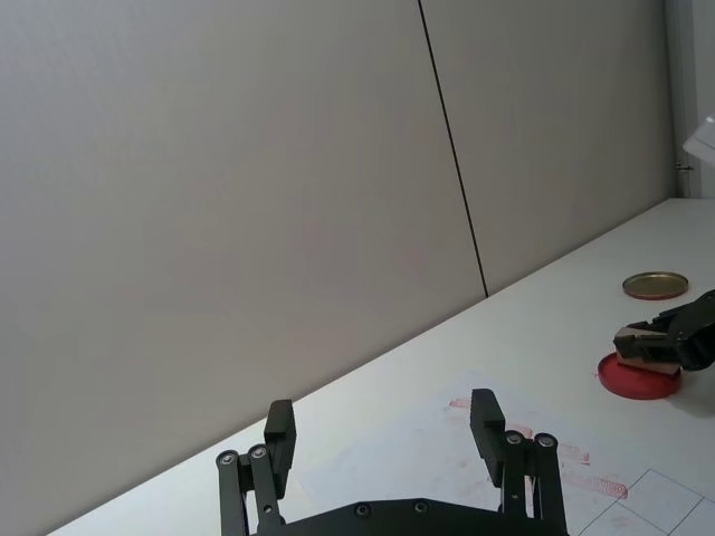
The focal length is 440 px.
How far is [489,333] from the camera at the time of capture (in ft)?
1.718

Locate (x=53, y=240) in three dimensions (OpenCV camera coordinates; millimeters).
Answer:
(-269, -18, 383)

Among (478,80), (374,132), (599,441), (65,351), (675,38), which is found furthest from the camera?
(675,38)

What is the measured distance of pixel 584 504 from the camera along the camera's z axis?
11.27 inches

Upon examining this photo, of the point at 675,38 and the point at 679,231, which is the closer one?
the point at 679,231

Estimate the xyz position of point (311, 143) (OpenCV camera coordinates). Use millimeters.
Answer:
(-52, -127, 476)

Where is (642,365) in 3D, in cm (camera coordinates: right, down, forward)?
(23.7, 8.7, 36.5)

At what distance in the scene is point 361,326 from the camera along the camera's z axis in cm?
53.5

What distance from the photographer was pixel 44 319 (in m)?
0.388

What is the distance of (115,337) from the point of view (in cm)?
41.6

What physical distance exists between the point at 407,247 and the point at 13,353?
411 mm

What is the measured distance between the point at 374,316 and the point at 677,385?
0.306 metres

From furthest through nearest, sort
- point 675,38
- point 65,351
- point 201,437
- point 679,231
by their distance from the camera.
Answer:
1. point 675,38
2. point 679,231
3. point 201,437
4. point 65,351

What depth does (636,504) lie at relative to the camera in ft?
0.907

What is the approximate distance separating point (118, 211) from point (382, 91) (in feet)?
1.010

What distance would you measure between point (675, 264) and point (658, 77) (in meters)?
0.363

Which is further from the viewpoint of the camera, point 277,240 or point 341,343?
point 341,343

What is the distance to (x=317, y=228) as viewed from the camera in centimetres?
49.3

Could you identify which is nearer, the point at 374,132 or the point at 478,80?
the point at 374,132

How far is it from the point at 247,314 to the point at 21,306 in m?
0.197

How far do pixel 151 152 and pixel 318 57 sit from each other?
7.83 inches

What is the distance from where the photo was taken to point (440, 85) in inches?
21.27

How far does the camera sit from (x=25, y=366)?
387 millimetres
